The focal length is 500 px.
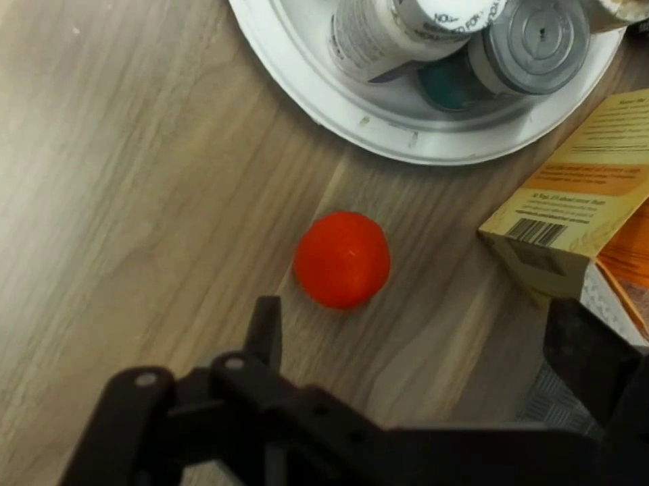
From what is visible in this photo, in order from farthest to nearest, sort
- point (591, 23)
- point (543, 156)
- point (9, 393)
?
point (543, 156)
point (9, 393)
point (591, 23)

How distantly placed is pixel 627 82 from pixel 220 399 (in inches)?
11.48

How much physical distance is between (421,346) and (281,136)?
13.7 centimetres

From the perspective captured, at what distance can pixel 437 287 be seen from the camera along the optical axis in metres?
0.27

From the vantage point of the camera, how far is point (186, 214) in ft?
0.76

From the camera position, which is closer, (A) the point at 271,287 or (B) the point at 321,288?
(B) the point at 321,288

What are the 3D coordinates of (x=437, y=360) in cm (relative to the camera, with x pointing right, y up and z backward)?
(6.4, -6.6, -27.9)

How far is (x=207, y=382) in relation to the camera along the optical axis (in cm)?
11.3

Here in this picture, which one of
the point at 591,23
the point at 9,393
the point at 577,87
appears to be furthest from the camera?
the point at 577,87

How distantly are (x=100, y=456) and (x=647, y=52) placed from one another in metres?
0.33

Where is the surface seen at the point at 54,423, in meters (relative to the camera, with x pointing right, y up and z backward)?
(-0.126, -0.084, -0.230)

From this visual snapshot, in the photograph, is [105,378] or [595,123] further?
[595,123]

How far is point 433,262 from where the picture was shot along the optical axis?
0.883 feet

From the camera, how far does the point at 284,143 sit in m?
0.24

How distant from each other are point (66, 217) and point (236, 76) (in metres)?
0.10

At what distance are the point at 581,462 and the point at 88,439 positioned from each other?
87 mm

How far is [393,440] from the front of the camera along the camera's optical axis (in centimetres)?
8.4

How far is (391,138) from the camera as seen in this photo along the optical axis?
233 mm

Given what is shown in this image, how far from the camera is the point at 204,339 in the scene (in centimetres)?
24.3

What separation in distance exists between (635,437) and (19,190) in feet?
0.76

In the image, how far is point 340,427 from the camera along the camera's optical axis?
0.09m

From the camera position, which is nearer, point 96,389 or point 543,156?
point 96,389

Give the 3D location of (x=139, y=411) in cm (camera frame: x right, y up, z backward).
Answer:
(-3.6, -3.3, -9.7)
